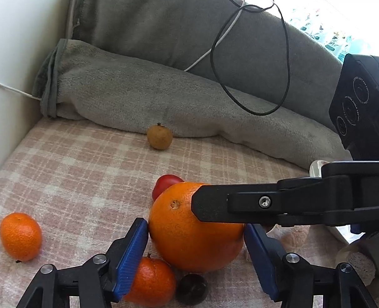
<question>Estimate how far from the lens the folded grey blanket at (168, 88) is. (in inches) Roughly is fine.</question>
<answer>9 in.</answer>
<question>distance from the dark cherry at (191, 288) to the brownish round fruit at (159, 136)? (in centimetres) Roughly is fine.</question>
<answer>I get 15 cm.</answer>
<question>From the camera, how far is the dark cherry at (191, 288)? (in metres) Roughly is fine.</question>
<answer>Approximately 0.11 m.</answer>
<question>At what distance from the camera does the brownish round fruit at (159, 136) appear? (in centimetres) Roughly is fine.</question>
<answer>I'd estimate 21 cm.</answer>
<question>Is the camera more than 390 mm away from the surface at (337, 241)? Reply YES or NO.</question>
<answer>NO</answer>
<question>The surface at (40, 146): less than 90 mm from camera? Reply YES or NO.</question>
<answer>NO</answer>
